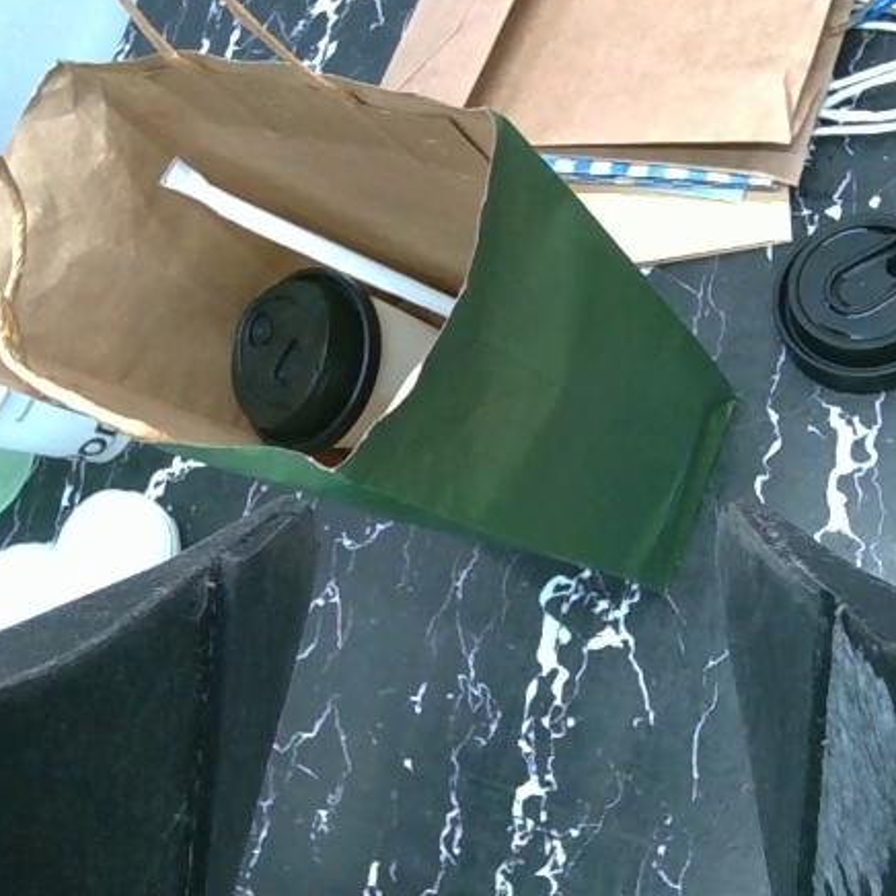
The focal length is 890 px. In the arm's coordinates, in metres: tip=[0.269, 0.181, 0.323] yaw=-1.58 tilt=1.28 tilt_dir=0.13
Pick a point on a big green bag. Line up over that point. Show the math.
Big green bag: at (539, 453)
Going straight down, the gripper lands at: (825, 670)
Offset right in the picture ≈ -0.059 m
Offset up in the picture ≈ 0.060 m
Picture right, in the arm's axes = (cos(yaw), sin(yaw)) = (cos(-1.58), sin(-1.58)) = (-0.009, -1.000)
Picture up, in the arm's axes = (-sin(yaw), cos(yaw)) = (1.000, -0.009)
Move = offset right × picture right + offset up × picture up = -0.059 × (-0.009, -1.000) + 0.060 × (1.000, -0.009) = (0.061, 0.058) m
Goal = tip + move = (0.269, 0.181) + (0.061, 0.058) = (0.330, 0.239) m
Length of the move = √(0.061² + 0.058²) = 0.084 m
Lined up already (within 0.02 m)? 0.084 ≥ 0.02, so no
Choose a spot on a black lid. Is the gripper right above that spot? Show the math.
Black lid: at (866, 309)
Going straight down, the gripper lands at: (825, 670)
Offset right in the picture ≈ 0.045 m
Offset up in the picture ≈ 0.160 m
Picture right, in the arm's axes = (cos(yaw), sin(yaw)) = (cos(-1.58), sin(-1.58)) = (-0.009, -1.000)
Picture up, in the arm's axes = (-sin(yaw), cos(yaw)) = (1.000, -0.009)
Move = offset right × picture right + offset up × picture up = 0.045 × (-0.009, -1.000) + 0.160 × (1.000, -0.009) = (0.160, -0.046) m
Goal = tip + move = (0.269, 0.181) + (0.160, -0.046) = (0.429, 0.135) m
Length of the move = √(0.160² + (-0.046)²) = 0.166 m
Lined up (within 0.02 m)? 0.166 ≥ 0.02, so no
